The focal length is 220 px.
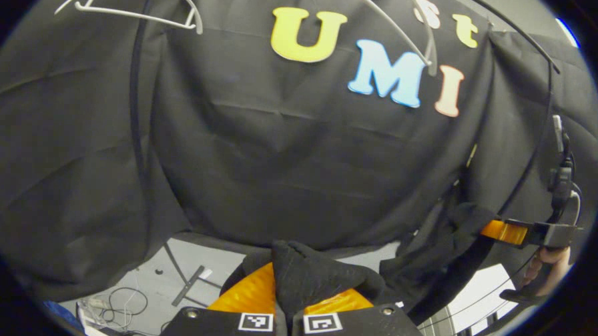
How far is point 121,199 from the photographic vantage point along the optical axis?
736mm

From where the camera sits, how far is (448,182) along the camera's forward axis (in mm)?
878

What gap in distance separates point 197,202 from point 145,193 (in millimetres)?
291

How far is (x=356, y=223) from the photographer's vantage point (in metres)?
1.064

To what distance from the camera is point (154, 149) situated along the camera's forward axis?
89.8cm

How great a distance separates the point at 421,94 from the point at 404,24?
433 millimetres

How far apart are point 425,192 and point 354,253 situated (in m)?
0.546

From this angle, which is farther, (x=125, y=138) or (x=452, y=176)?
(x=452, y=176)

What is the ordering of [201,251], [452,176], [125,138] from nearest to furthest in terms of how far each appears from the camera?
[125,138] → [452,176] → [201,251]

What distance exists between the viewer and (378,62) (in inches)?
32.09

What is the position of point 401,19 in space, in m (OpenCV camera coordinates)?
(0.540, -0.839, 0.726)

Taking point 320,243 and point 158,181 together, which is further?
point 320,243

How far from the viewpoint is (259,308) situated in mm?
75

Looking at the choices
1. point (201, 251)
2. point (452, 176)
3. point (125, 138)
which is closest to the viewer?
point (125, 138)

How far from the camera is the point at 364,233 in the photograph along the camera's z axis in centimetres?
109.9

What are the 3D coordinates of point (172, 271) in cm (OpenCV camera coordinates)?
(-69.6, 68.3, 91.2)

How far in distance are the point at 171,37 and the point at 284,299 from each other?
111.4 cm

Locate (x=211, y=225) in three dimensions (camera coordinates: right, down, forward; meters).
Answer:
(-0.505, 0.390, 1.129)

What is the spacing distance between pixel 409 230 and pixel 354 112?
0.785 meters

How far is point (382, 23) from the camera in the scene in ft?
2.467

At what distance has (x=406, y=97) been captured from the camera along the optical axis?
85.5cm

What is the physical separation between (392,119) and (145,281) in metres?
1.592

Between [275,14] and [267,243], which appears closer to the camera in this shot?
[275,14]
